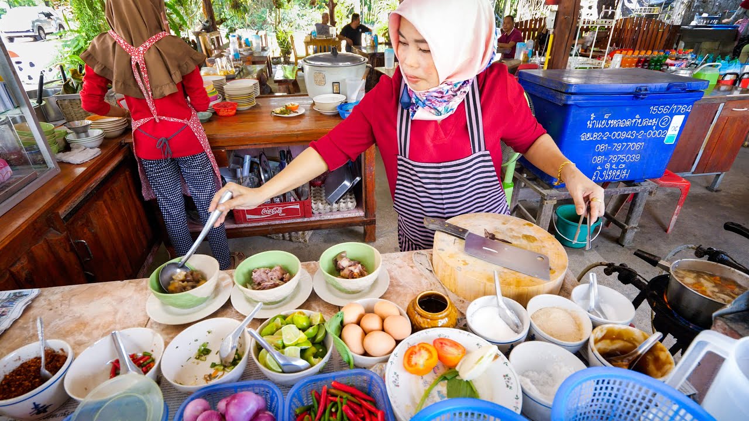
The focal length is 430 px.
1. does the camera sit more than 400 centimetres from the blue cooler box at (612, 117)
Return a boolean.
false
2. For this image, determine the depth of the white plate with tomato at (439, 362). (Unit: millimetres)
749 millimetres
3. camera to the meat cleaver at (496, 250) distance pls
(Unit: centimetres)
96 centimetres
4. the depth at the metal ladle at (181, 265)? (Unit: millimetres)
967 millimetres
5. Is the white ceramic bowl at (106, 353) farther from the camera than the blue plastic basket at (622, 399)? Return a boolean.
true
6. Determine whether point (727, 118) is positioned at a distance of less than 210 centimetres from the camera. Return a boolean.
false
